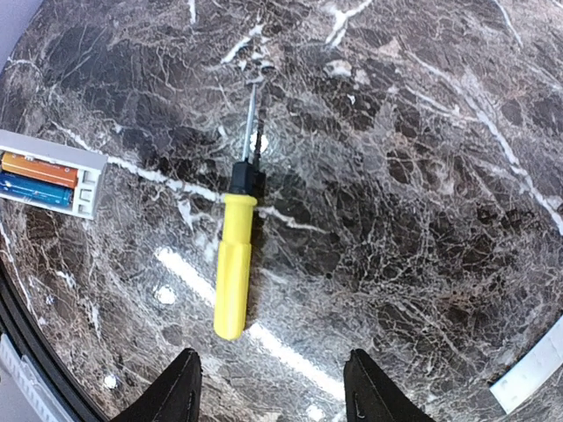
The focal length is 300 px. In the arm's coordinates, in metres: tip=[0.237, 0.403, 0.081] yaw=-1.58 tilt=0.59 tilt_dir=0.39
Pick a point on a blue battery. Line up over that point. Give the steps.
Blue battery: pixel (44, 192)
Where the gripper would land: (306, 315)
Gap right in the image: about -0.120 m
Gap up in the image: about 0.065 m
Image right, in the arm's axes = (cos(yaw), sin(yaw)) = (cos(-1.58), sin(-1.58)) = (-0.009, -1.000)
Image up, in the arm's axes = (-sin(yaw), cos(yaw)) = (1.000, -0.009)
Move = gap right * image right + gap up * image up = -0.120 * (-0.009, -1.000) + 0.065 * (1.000, -0.009) = (0.066, 0.119) m
New position = tip + move = (0.237, 0.403) + (0.066, 0.119) = (0.303, 0.522) m
Length of the move = sqrt(0.066^2 + 0.119^2) = 0.136 m
Lined up to begin with (within 0.02 m)? 0.136 >= 0.02, so no
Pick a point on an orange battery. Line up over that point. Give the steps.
Orange battery: pixel (14, 163)
Where the gripper would land: (306, 315)
Gap right in the image: about -0.131 m
Gap up in the image: about 0.080 m
Image right, in the arm's axes = (cos(yaw), sin(yaw)) = (cos(-1.58), sin(-1.58)) = (-0.009, -1.000)
Image up, in the arm's axes = (-sin(yaw), cos(yaw)) = (1.000, -0.009)
Move = gap right * image right + gap up * image up = -0.131 * (-0.009, -1.000) + 0.080 * (1.000, -0.009) = (0.081, 0.130) m
New position = tip + move = (0.237, 0.403) + (0.081, 0.130) = (0.318, 0.533) m
Length of the move = sqrt(0.081^2 + 0.130^2) = 0.153 m
Lined up to begin with (within 0.02 m)? 0.153 >= 0.02, so no
